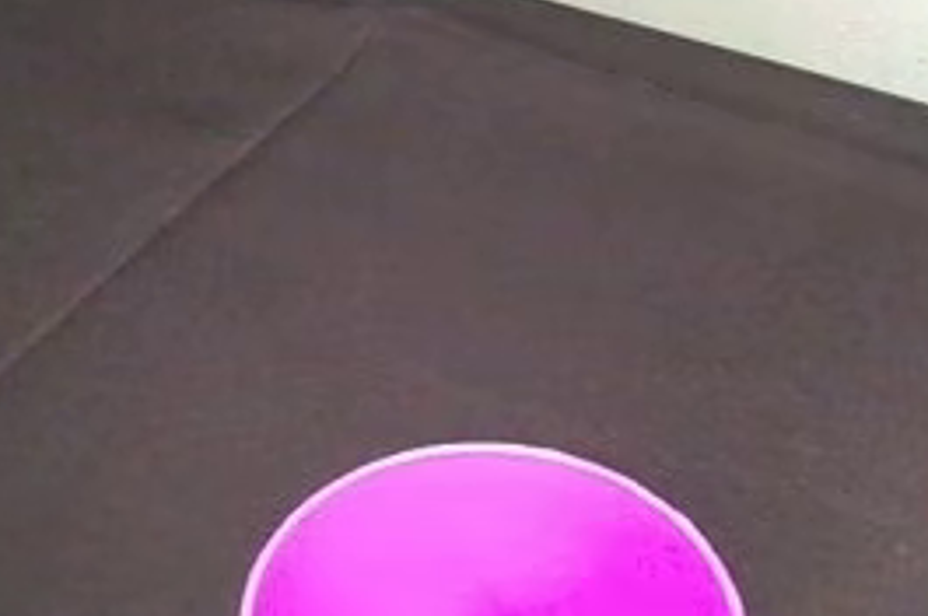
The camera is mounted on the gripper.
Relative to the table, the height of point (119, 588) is 0.0 cm.
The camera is 22.2 cm above the table.
